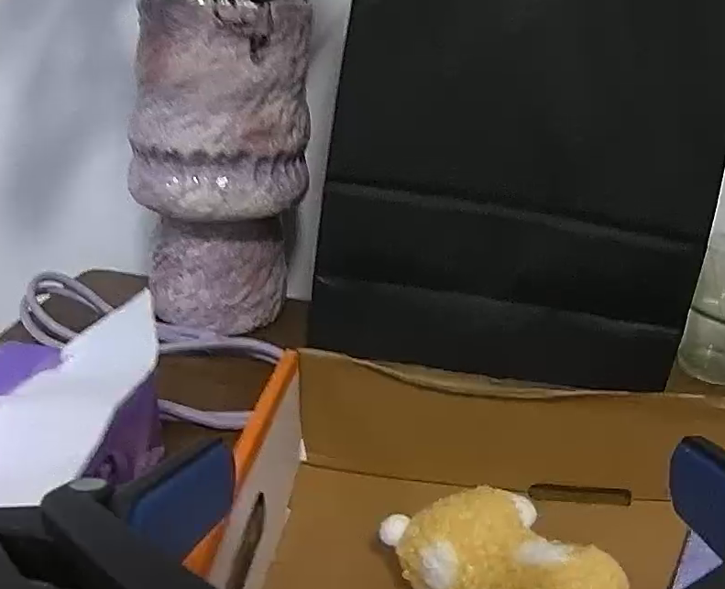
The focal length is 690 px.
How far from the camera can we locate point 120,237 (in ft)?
2.030

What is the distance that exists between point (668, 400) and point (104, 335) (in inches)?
11.18

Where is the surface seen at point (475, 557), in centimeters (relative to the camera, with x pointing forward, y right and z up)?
(25.1, 4.2, -10.3)

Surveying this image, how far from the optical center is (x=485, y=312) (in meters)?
0.453

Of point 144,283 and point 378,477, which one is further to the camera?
point 144,283

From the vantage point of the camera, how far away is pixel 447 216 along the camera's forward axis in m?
0.437

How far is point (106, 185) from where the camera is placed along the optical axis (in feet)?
1.974

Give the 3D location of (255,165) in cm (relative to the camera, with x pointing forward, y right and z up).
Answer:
(45.3, -7.3, 8.6)

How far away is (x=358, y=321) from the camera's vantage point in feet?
1.530

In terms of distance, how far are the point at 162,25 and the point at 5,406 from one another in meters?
0.267

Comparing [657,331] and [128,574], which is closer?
[128,574]

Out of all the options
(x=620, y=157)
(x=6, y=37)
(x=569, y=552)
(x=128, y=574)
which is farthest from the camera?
(x=6, y=37)

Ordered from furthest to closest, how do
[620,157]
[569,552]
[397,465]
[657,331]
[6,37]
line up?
[6,37], [657,331], [620,157], [397,465], [569,552]

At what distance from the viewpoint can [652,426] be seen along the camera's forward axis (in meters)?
0.337

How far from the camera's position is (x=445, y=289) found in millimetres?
454

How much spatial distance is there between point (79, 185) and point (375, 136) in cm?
33.3

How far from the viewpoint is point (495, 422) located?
348 millimetres

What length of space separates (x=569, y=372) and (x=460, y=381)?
14.6 cm

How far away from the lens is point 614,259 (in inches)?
16.75

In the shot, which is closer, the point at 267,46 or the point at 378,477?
the point at 378,477

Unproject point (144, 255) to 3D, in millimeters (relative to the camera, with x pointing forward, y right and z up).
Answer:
(620, -205, 36)

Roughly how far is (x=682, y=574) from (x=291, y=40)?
0.399 m

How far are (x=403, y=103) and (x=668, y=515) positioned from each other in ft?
0.964
